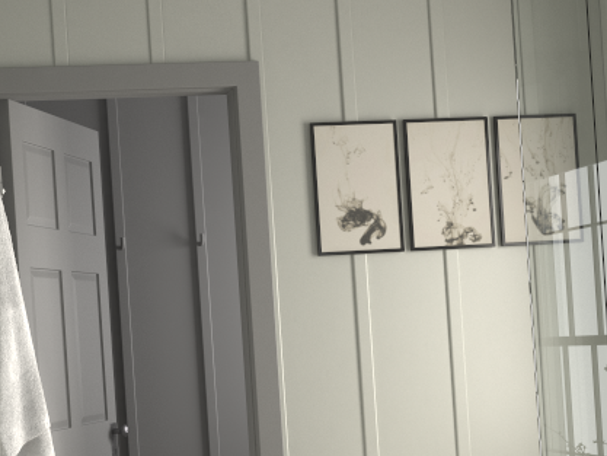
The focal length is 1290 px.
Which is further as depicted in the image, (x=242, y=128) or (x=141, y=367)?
(x=141, y=367)

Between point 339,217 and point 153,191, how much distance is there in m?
1.41

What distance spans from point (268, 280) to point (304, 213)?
273 millimetres

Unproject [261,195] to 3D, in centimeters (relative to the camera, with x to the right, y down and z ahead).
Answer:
(-15, -11, 447)

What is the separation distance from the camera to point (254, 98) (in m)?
4.49

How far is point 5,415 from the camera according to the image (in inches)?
126

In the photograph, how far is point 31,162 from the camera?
4.44 m

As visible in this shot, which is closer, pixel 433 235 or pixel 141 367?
pixel 433 235

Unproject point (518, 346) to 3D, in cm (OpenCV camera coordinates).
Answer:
(76, 42, 471)

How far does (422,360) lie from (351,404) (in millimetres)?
302

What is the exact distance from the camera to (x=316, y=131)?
4558mm

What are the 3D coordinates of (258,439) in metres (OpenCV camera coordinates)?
(-0.15, 0.72, 4.39)

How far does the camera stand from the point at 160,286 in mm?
5683

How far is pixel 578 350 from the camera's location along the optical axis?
2.70 m

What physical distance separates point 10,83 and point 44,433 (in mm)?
1400

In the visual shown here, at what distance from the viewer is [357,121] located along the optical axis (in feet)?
15.1

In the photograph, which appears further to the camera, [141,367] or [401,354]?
[141,367]

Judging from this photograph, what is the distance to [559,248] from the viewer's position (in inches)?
109

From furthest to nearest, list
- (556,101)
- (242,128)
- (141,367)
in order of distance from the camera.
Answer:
1. (141,367)
2. (242,128)
3. (556,101)

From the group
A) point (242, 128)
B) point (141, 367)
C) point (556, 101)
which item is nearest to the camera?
point (556, 101)

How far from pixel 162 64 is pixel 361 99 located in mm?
720

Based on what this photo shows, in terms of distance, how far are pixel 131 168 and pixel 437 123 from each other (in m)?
1.58

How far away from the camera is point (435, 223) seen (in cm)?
465
